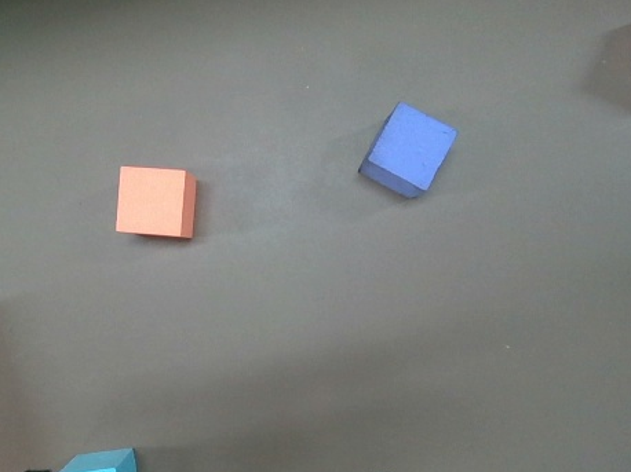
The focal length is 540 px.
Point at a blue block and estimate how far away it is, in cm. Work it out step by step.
Pixel: (409, 150)
Opposite edges: (388, 188), (427, 115)
Size in pixels = √((427 − 388)² + (188 − 115)²) = 83 px
True size ≈ 7.4 cm
Distance from the camera = focal length × true size ÷ size in pixels = 540 × 7.4 ÷ 83 = 48.1 cm
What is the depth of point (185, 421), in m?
0.554
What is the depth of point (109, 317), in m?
0.554
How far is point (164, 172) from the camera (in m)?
0.479
